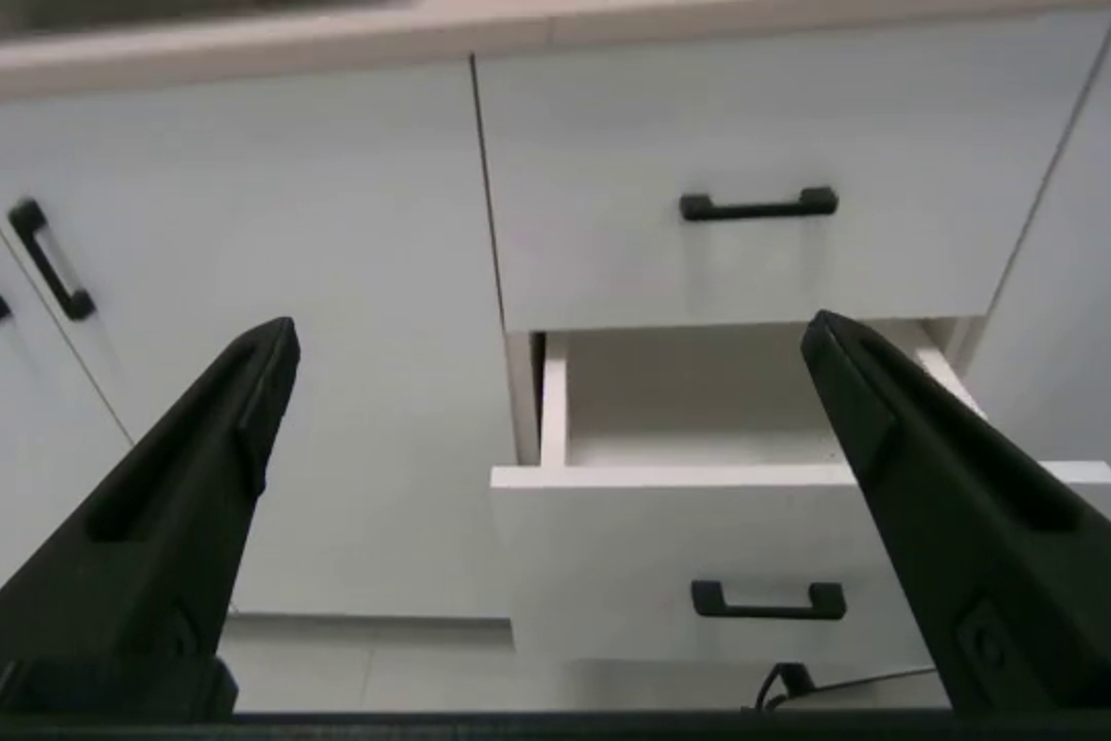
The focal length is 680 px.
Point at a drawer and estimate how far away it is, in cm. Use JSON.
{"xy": [906, 116], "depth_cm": 43.4}
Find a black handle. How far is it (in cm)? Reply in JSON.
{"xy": [27, 219], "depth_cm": 50.7}
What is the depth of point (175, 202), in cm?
50.4
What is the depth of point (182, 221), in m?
0.514
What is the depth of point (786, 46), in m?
0.409
